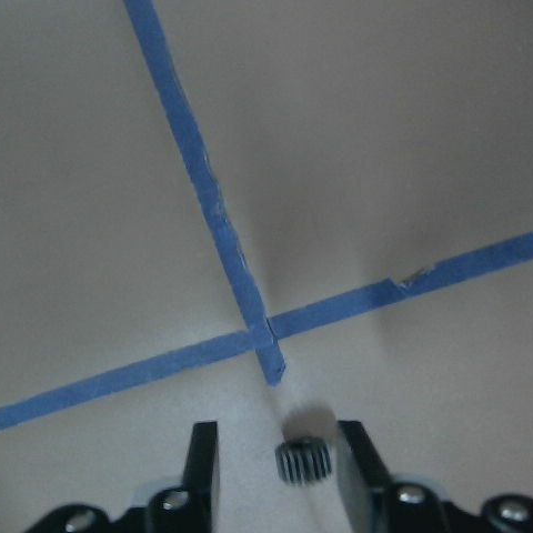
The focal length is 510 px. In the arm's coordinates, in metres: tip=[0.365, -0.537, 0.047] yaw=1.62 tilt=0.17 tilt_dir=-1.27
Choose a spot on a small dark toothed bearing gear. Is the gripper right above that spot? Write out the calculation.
Small dark toothed bearing gear: pixel (301, 458)
Spot straight below the gripper: (289, 393)
Gap right in the image ≈ 0.005 m
Gap up in the image ≈ -0.025 m
Image right, in the arm's axes = (cos(yaw), sin(yaw)) = (cos(1.62), sin(1.62)) = (-0.049, 0.999)
Image up, in the arm's axes = (-sin(yaw), cos(yaw)) = (-0.999, -0.049)
Move = gap right × image right + gap up × image up = 0.005 × (-0.049, 0.999) + (-0.025) × (-0.999, -0.049) = (0.025, 0.006) m
New position = tip + move = (0.365, -0.537) + (0.025, 0.006) = (0.390, -0.531) m
Length of the move = √(0.025² + 0.006²) = 0.026 m
Lined up (within 0.02 m)? 0.026 ≥ 0.02, so no
